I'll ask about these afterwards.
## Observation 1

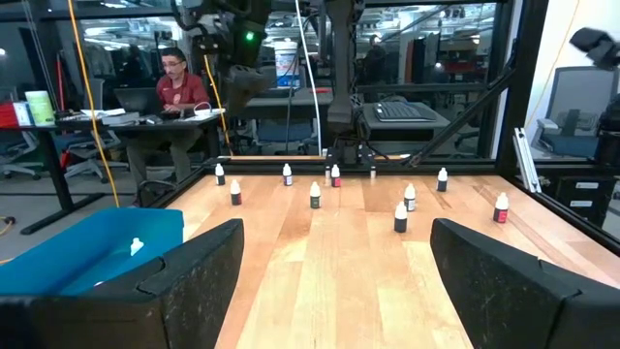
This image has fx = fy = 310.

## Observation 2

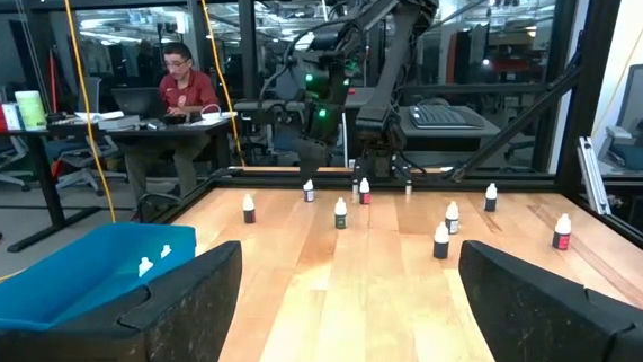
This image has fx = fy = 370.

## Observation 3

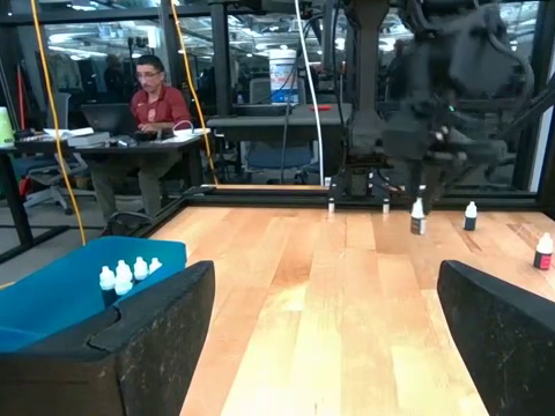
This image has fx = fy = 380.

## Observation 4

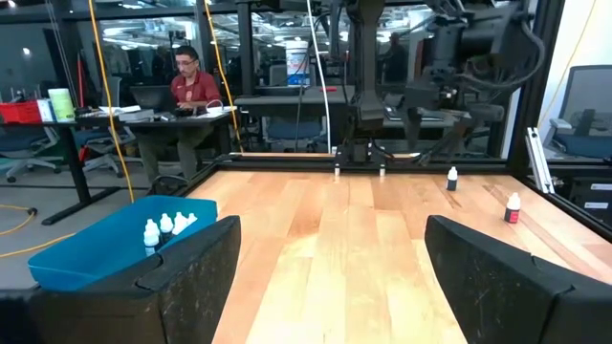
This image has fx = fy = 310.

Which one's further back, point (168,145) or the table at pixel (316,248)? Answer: Probably point (168,145).
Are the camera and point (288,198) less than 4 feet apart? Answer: yes
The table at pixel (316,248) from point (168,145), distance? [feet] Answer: Around 7.6 feet, point to point.
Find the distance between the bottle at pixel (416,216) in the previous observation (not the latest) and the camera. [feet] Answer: Estimated at 1.6 feet.
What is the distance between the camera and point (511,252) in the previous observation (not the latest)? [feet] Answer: 1.8 feet, roughly.
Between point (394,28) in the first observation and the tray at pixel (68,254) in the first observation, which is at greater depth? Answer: Looks like point (394,28) in the first observation.
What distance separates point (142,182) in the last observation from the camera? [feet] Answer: 9.8 feet from the camera.
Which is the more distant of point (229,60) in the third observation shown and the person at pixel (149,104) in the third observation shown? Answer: The person at pixel (149,104) in the third observation shown, I'd say.
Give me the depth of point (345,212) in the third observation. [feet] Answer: It's about 2.4 feet away.
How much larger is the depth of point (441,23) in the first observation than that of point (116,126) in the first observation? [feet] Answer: My estimate is 3.1 feet.
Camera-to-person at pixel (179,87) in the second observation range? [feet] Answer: It's 7.2 feet away.
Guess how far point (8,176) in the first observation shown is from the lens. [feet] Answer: Roughly 10.1 feet from the viewpoint.
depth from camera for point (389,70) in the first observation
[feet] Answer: It's 9.1 feet away.
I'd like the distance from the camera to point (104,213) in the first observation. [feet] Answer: The camera is 1.4 feet from point (104,213) in the first observation.
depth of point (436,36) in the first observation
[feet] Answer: I'd estimate 9.0 feet.
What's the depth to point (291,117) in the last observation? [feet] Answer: I'd say 3.7 feet.
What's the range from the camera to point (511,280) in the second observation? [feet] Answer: Close to 0.3 feet.
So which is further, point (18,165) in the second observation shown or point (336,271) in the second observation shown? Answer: Point (18,165) in the second observation shown is more distant.
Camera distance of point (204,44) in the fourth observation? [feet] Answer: It's about 9.6 feet away.
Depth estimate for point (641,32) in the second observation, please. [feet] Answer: It's roughly 5.3 feet from the lens.
